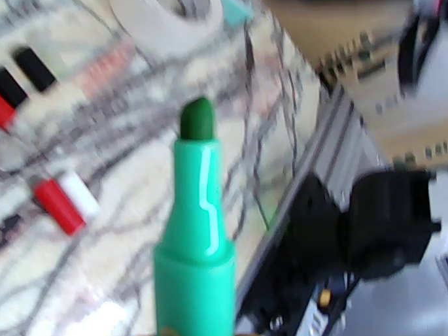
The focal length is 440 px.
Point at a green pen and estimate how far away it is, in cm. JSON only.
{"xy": [195, 253], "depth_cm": 6.9}
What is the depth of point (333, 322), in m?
0.426
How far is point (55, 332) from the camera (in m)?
0.245
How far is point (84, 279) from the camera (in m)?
0.273
